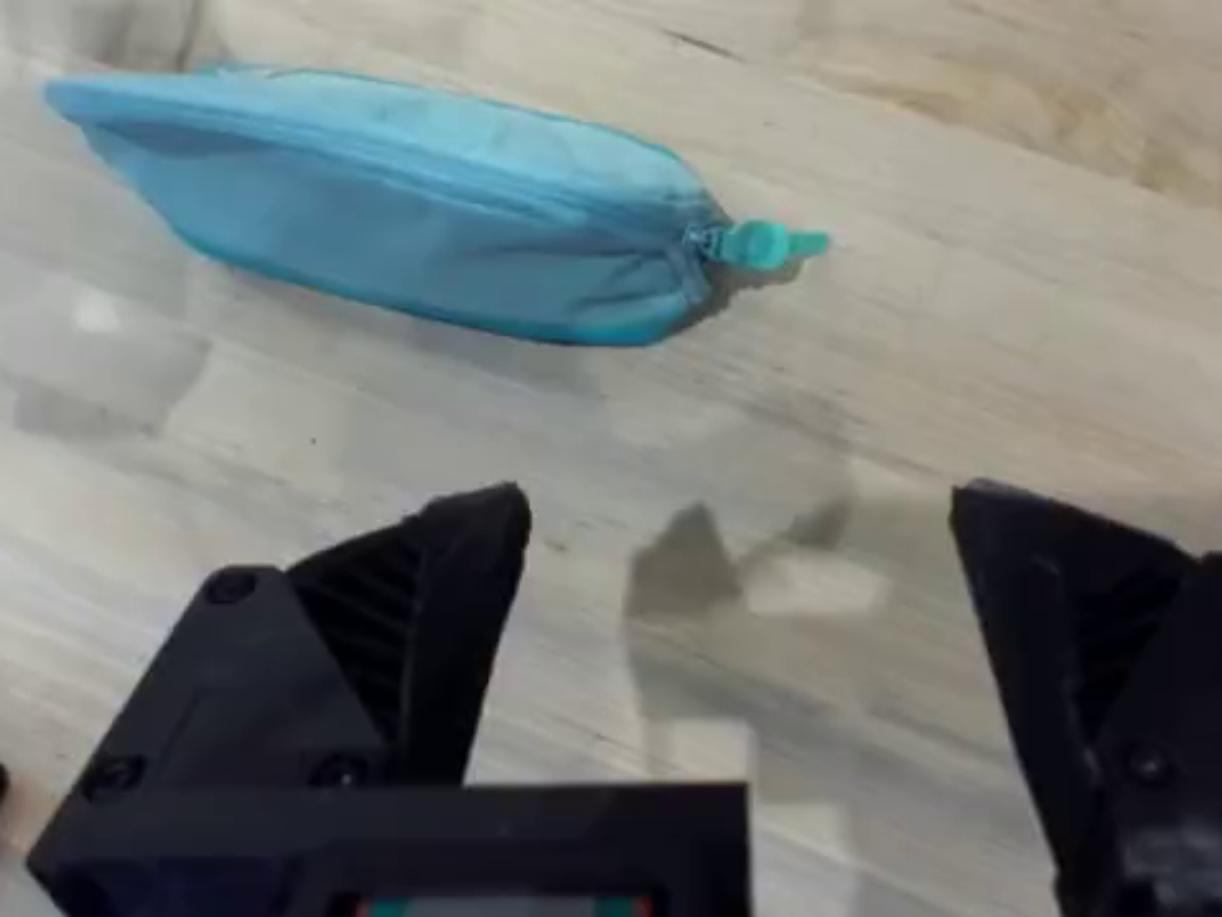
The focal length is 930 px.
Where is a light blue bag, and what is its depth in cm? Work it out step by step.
Location: (487, 215)
Edge pixels: (80, 126), (702, 262)
Size in the image = √((702 - 80)² + (262 - 126)²) = 637 px
True size ≈ 21.1 cm
Distance = focal length · true size / size in the image = 930 · 21.1 / 637 = 30.8 cm
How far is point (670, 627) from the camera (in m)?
0.362
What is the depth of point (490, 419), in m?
0.375
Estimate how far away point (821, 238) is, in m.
0.368
